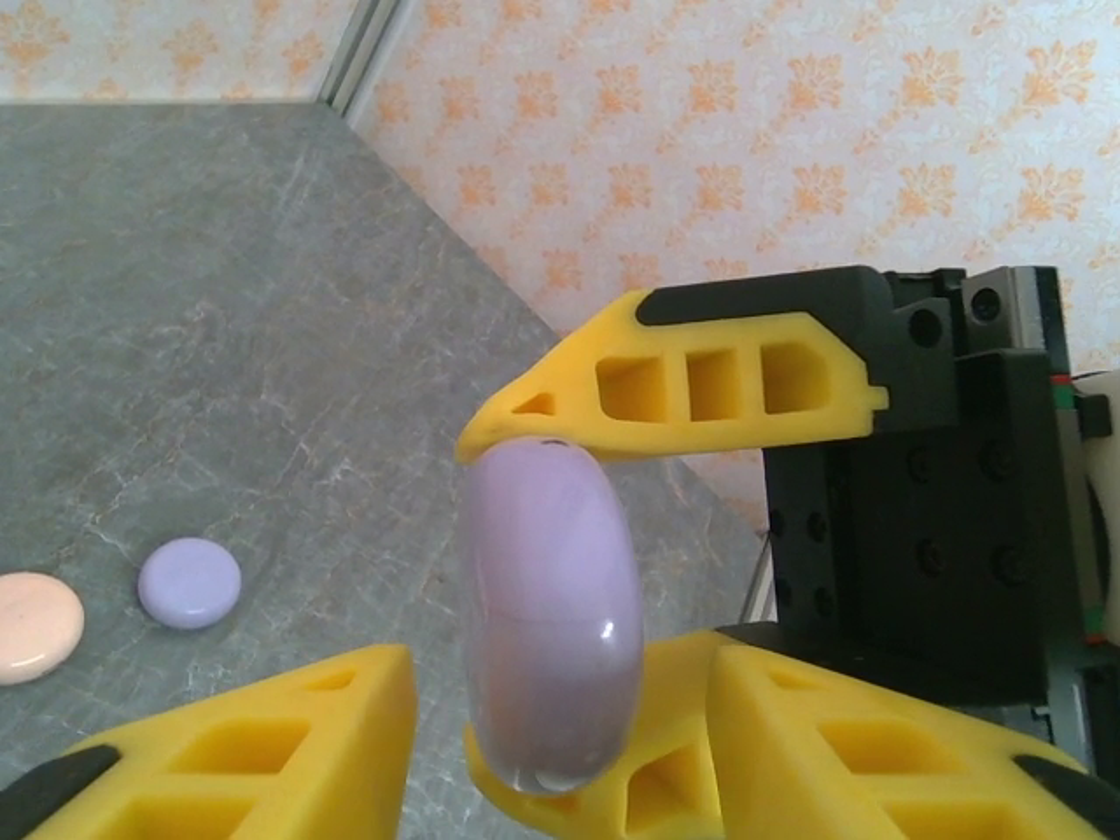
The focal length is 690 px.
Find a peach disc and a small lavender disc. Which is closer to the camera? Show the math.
Peach disc: at (35, 627), depth ≈ 30.4 cm
Small lavender disc: at (189, 583), depth ≈ 35.5 cm
Depths: 30.4 < 35.5
Answer: peach disc
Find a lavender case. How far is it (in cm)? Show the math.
Pixel: (546, 613)
Opposite edges: (546, 442), (561, 790)
Size in pixels = √((561 - 546)² + (790 - 442)²) = 348 px
Physical size ≈ 4.3 cm
Depth = focal length · physical size / size in pixels = 690 · 4.3 / 348 = 8.5 cm
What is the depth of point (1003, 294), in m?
0.113
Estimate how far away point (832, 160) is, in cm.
63.9
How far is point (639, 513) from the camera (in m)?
0.655
